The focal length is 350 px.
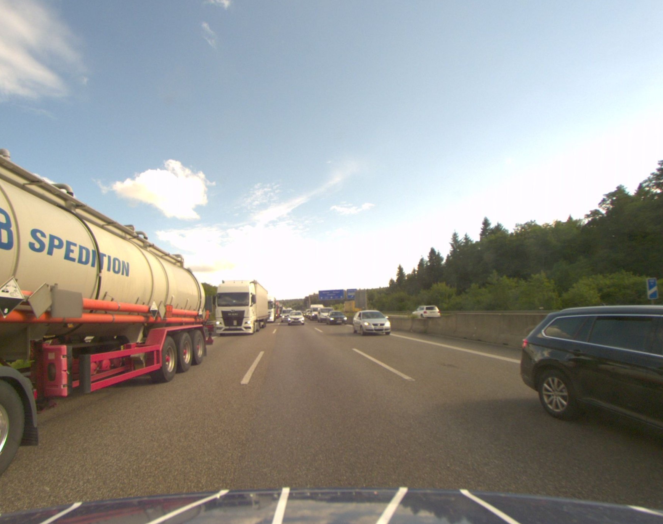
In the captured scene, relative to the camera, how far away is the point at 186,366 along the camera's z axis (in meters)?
8.61

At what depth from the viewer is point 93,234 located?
6.00 meters

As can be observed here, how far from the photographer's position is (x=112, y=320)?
16.8 ft

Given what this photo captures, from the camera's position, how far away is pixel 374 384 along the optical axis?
7483 millimetres

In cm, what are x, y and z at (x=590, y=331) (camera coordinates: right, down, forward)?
(308, 88, 456)

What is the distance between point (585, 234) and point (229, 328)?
92465mm

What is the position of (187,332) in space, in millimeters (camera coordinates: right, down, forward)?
(-3892, 1877, 8702)

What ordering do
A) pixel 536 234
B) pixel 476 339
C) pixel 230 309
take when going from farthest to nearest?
pixel 536 234 > pixel 230 309 > pixel 476 339

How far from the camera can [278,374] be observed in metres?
8.63

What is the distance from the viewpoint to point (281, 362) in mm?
10829

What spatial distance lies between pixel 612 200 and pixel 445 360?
92.0 m

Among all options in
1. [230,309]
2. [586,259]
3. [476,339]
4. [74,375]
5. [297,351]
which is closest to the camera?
[74,375]

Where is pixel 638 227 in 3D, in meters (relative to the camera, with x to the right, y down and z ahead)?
(59.80, -5.74, 79.61)

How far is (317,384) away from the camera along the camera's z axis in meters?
7.44

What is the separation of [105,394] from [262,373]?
4.73m

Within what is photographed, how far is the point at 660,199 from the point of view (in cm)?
7143

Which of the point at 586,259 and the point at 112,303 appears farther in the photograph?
the point at 586,259

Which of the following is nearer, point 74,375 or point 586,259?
point 74,375

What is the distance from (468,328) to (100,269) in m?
15.4

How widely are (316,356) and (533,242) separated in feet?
290

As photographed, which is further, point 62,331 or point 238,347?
point 238,347

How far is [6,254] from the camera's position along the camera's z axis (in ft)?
10.9

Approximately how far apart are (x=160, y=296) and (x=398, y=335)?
15271mm
